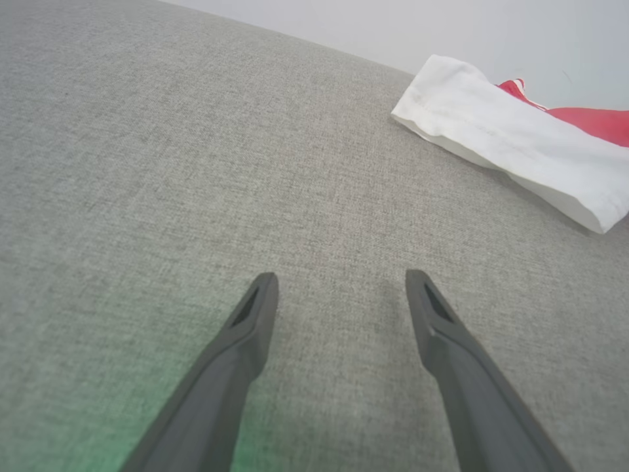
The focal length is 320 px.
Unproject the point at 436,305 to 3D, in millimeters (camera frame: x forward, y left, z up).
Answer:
(86, -33, -19)

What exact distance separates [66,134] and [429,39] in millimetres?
481

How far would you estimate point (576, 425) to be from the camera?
0.098 metres

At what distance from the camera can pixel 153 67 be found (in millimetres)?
192

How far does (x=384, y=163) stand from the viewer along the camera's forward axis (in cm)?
16.5

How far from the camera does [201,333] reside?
0.100 metres

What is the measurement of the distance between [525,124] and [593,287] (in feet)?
0.288

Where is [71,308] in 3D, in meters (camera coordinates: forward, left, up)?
(0.099, 0.070, -0.021)

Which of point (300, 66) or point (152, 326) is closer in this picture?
point (152, 326)

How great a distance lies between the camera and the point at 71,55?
188 mm

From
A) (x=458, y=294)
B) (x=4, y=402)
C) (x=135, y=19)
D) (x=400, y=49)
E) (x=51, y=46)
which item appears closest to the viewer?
(x=4, y=402)

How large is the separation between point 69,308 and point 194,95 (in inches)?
4.91

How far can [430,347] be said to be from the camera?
7.7 centimetres

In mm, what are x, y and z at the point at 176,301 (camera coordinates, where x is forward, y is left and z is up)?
(105, 42, -20)

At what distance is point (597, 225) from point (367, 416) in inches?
5.91

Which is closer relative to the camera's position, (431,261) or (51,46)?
(431,261)

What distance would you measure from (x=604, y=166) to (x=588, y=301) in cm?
7.2

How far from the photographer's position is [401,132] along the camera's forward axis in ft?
0.619

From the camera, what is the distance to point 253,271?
0.377 ft

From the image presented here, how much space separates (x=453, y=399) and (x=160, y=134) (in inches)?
6.03

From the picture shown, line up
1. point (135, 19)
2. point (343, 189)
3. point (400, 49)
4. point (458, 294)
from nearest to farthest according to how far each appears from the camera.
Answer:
1. point (458, 294)
2. point (343, 189)
3. point (135, 19)
4. point (400, 49)

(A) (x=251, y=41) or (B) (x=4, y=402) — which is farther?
(A) (x=251, y=41)

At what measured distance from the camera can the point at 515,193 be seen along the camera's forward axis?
6.63 inches
